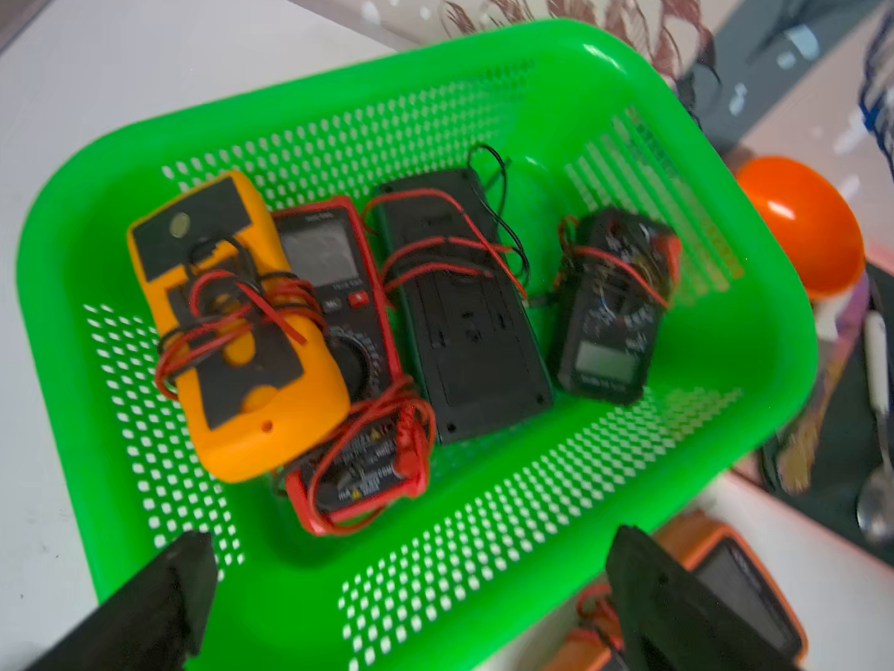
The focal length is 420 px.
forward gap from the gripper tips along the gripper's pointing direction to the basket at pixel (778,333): 5.9 in
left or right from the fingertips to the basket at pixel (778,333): Right
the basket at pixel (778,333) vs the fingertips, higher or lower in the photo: Higher
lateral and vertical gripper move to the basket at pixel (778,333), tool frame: Right 8.4 in, down 1.3 in
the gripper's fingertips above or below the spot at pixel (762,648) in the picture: Above
